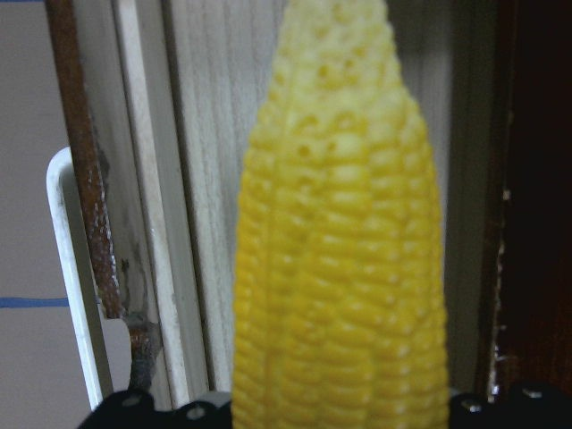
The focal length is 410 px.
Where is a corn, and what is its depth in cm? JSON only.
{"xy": [340, 313], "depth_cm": 10.0}
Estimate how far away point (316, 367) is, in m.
0.10
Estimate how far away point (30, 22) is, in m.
0.31
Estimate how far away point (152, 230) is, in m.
0.17
